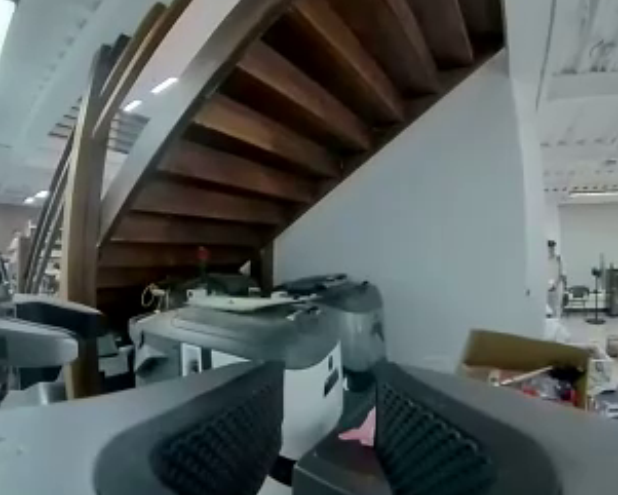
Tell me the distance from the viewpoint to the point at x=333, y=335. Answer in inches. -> 42.3 inches
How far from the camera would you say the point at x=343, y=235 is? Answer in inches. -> 80.6 inches
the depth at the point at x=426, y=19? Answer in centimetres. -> 117.1 centimetres
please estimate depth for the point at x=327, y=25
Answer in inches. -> 38.4 inches
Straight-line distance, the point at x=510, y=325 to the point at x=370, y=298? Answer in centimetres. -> 85.7 centimetres
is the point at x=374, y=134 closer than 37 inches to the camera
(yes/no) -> No
